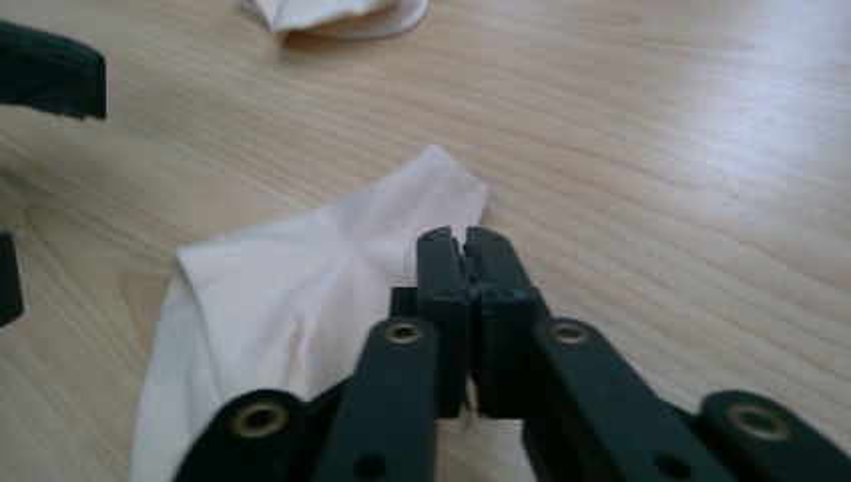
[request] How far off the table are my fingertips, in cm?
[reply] 2.2 centimeters
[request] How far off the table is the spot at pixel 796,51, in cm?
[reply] 0.0 centimeters
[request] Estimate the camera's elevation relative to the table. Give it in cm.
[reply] 11.9 centimeters
